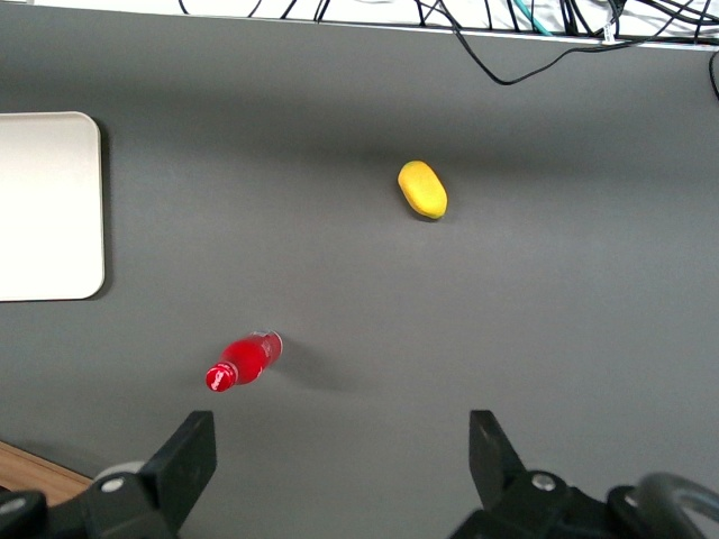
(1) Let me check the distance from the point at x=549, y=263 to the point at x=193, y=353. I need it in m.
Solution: 0.521
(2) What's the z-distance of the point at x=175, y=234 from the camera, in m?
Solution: 0.634
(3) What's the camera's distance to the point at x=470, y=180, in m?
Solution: 0.626
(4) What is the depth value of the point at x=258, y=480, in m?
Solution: 0.656
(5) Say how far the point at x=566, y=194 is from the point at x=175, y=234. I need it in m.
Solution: 0.552
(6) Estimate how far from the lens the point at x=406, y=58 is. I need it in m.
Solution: 0.620
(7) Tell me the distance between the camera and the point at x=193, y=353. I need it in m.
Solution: 0.642
